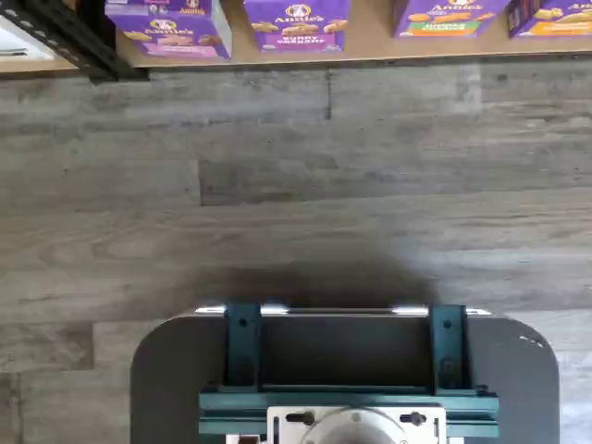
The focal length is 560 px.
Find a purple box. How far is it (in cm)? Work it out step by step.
Location: (166, 27)
Edges: (117, 30), (222, 30)
Size in pixels = 222 - 117 = 105 px
Physical size: about 14.6 cm
Distance from the camera = focal length * physical size / size in pixels = 560 * 14.6 / 105 = 77.9 cm
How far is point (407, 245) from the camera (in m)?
0.98
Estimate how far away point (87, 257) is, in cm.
99.9
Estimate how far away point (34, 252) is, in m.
1.00
